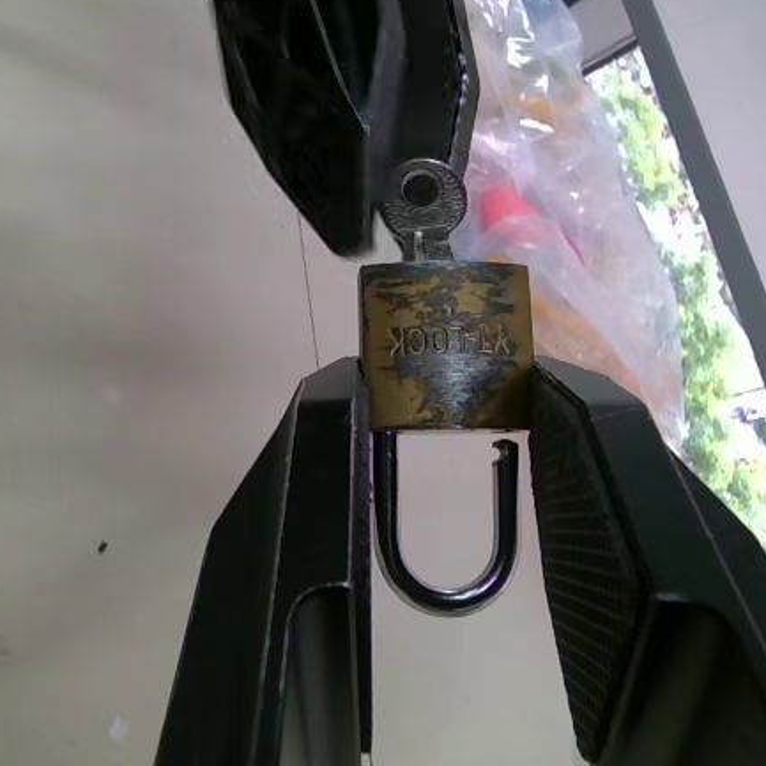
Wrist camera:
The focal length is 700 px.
the padlock width estimate (metres): 0.025
distance from camera to the padlock (metres): 0.099
